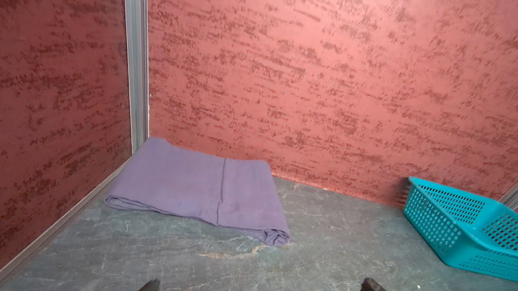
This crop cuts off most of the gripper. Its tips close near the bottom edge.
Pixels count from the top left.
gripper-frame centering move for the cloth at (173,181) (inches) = left 7.2, down 4.5
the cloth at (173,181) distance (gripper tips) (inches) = 15.0
